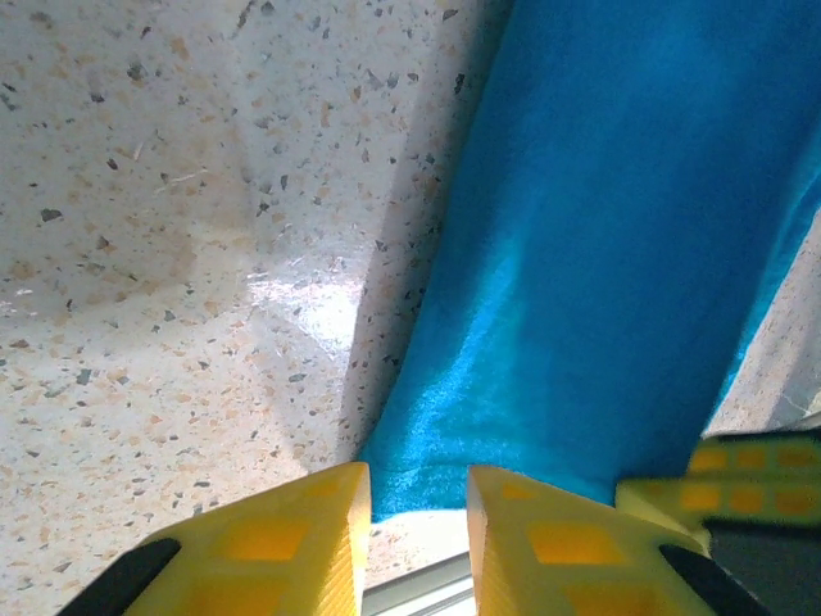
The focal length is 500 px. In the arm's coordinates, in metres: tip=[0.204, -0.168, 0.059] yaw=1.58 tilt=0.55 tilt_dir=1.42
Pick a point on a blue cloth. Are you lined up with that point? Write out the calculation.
Blue cloth: pixel (634, 195)
Where the gripper would land: (317, 351)
Offset right in the image ~ 0.096 m
Offset up in the image ~ 0.028 m
Image right, in the arm's axes = (cos(yaw), sin(yaw)) = (cos(1.58), sin(1.58)) = (-0.009, 1.000)
Image up, in the arm's axes = (-sin(yaw), cos(yaw)) = (-1.000, -0.009)
Move = offset right * image right + offset up * image up = 0.096 * (-0.009, 1.000) + 0.028 * (-1.000, -0.009) = (-0.029, 0.096) m
Goal = tip + move = (0.204, -0.168) + (-0.029, 0.096) = (0.175, -0.072) m
Length of the move = sqrt((-0.029)**2 + 0.096**2) = 0.100 m
Lined up (within 0.02 m)? 0.100 >= 0.02, so no
